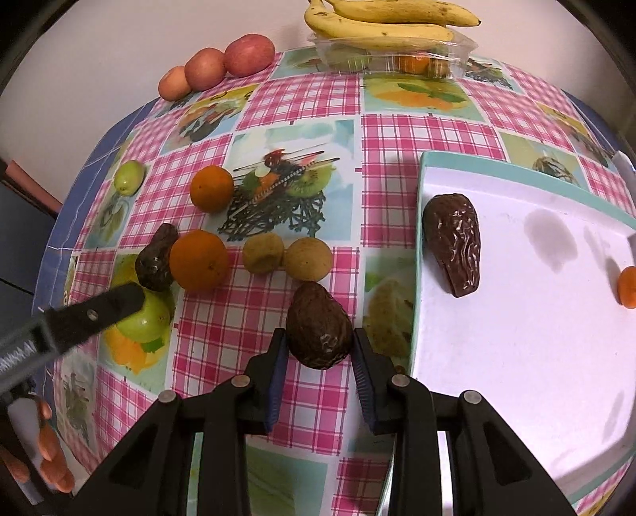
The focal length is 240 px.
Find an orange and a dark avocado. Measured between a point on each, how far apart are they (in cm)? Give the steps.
Orange: pixel (213, 183), depth ~ 15.7 cm
Dark avocado: pixel (318, 326), depth ~ 10.6 cm
Gap across the image ~ 11.7 cm
Depth gap = 15.7 - 10.6 = 5.1 cm
Distance = sqrt(gap across the image**2 + depth gap**2) = sqrt(11.7**2 + 5.1**2) = 12.8 cm
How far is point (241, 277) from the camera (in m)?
0.157
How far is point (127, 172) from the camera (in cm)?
20.1
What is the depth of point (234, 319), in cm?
14.9
